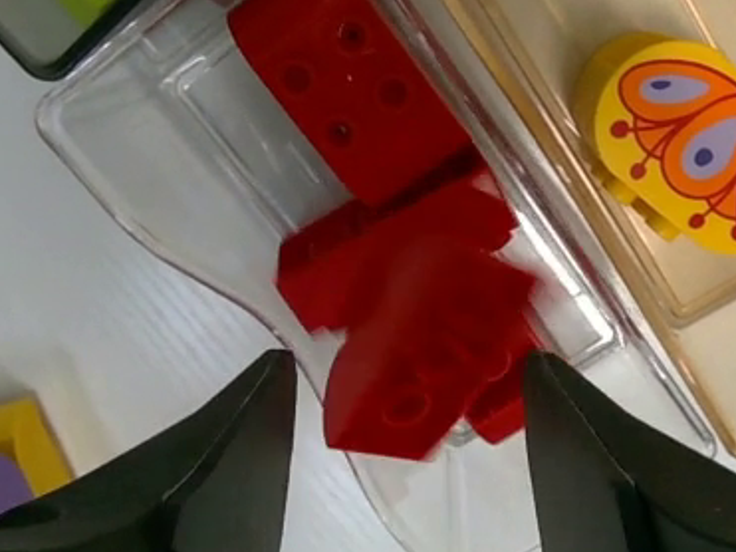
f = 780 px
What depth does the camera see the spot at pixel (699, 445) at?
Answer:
256 millimeters
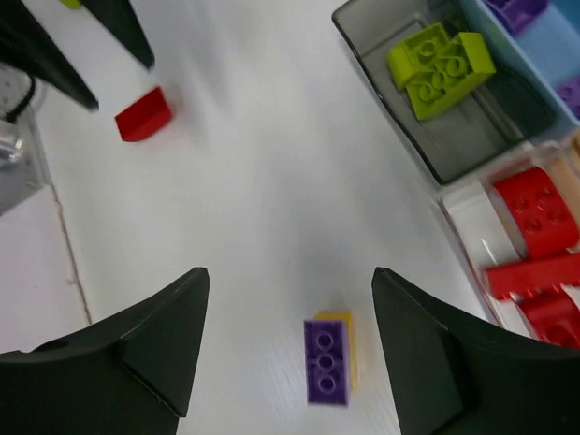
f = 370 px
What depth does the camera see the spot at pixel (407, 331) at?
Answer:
105 millimeters
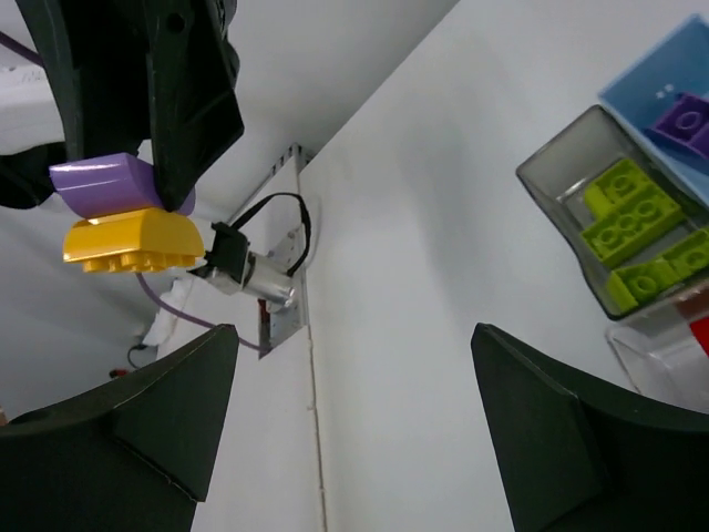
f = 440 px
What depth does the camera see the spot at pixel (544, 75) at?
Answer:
471 millimeters
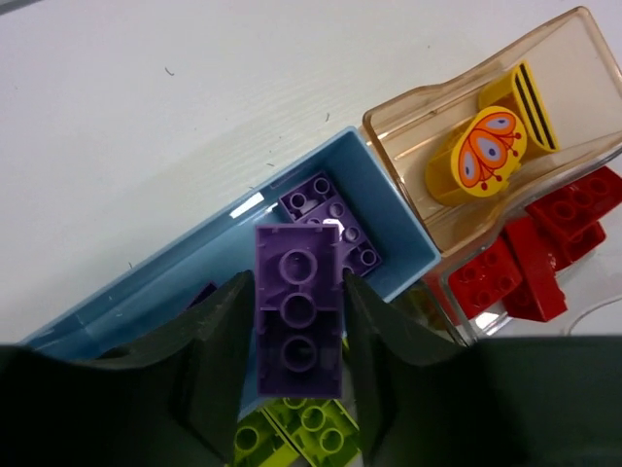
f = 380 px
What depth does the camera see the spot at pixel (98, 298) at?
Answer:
151 millimeters
